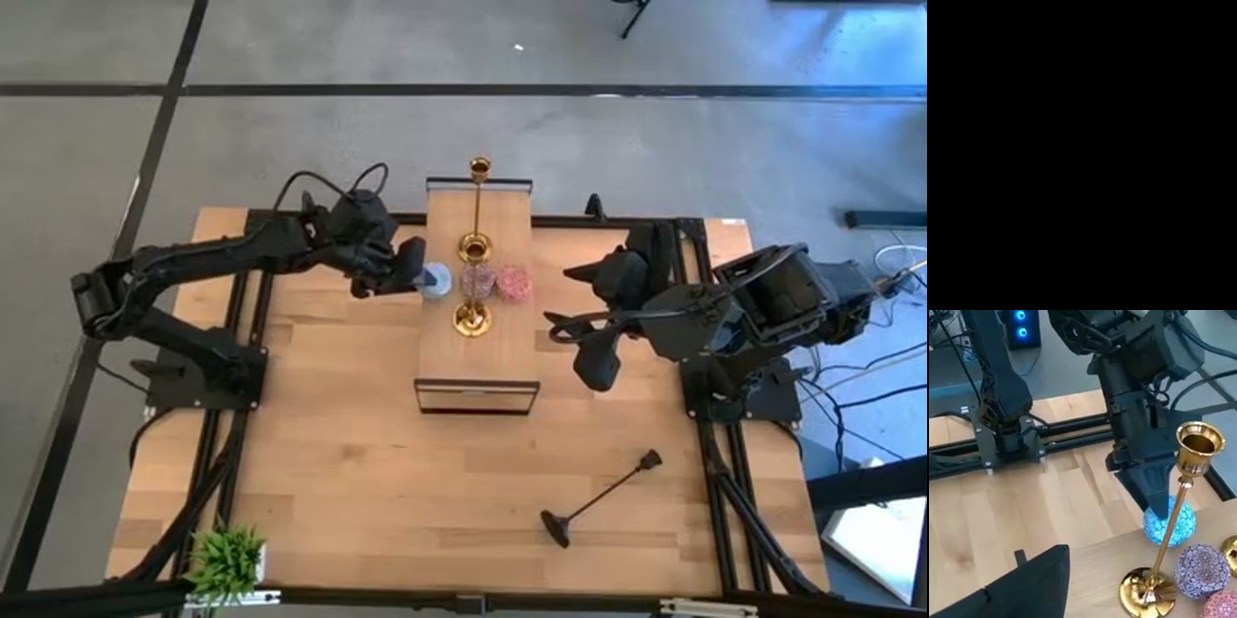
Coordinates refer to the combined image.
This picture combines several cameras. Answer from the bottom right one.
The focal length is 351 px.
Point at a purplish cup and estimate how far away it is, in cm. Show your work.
Position in the image: (1202, 571)
Edge pixels: (1189, 546), (1211, 594)
Apparent size = sqrt((1211 - 1189)**2 + (594 - 546)**2) = 53 px
Physical size ~ 6.1 cm
Depth = focal length * physical size / apparent size = 351 * 6.1 / 53 = 40.4 cm
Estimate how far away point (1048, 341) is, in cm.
269.1
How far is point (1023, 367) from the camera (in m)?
2.43
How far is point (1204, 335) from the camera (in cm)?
306.9
